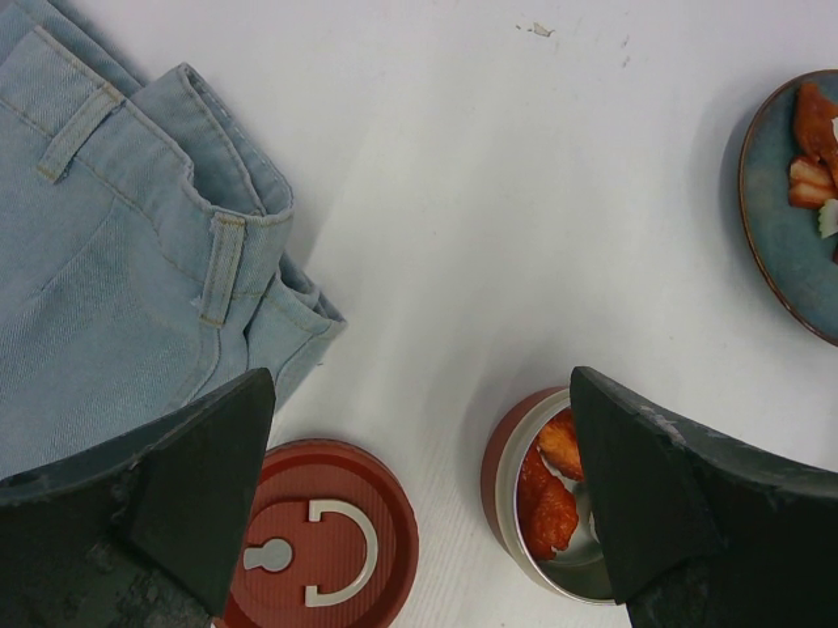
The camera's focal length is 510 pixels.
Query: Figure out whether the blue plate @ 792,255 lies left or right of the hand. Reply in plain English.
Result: The side of the gripper that the blue plate @ 792,255 is on is the right.
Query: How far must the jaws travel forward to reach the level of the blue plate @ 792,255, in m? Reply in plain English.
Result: Depth-wise, along the approach, the blue plate @ 792,255 lies in front of the fingers by 0.180 m.
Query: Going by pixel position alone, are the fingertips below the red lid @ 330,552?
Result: No.
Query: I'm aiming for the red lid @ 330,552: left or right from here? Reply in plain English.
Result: The lateral correction needed for the red lid @ 330,552 is to the left.
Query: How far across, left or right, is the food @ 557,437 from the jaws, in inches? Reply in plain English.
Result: Relative to the jaws, the side-to-side position of the food @ 557,437 is 3.1 in to the right.
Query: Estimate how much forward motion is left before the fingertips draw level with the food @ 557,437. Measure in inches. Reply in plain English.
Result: In the gripper's forward direction, the gap from the tips to the food @ 557,437 measures 2.1 in.
